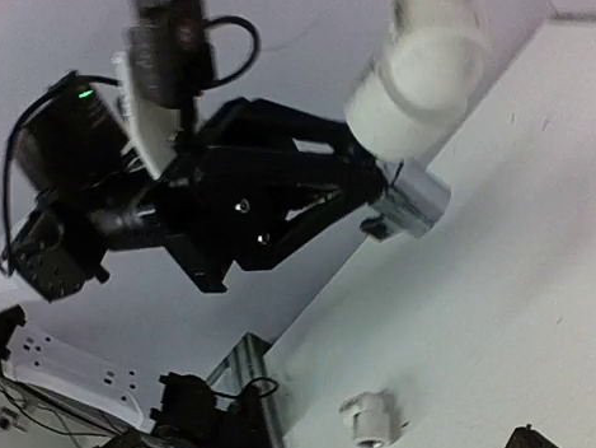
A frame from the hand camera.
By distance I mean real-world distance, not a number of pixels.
The straight-line distance between the point at (249, 40) and the point at (367, 405) is 18.1 inches.
Along the viewing axis, the point at (249, 40) lies beyond the point at (358, 124) by 15.2 inches.
Relative to the camera, the point at (165, 231) sits at a depth of 7.7 inches.
From the viewpoint of this photo, the point at (57, 203) is 10.0 inches away.
From the viewpoint of this photo, the point at (548, 54) is 20.3 inches away.
Between the point at (367, 405) and the point at (182, 336), the greater distance from the camera belongs to the point at (182, 336).
